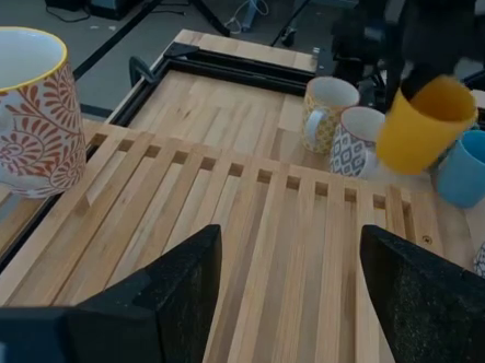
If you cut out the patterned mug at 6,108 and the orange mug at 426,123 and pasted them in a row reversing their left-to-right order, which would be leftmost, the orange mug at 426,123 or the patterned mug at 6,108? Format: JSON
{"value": "the orange mug"}
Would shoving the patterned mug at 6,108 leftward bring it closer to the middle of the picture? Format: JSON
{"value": "no"}
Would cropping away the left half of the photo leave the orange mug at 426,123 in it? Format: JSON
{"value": "yes"}
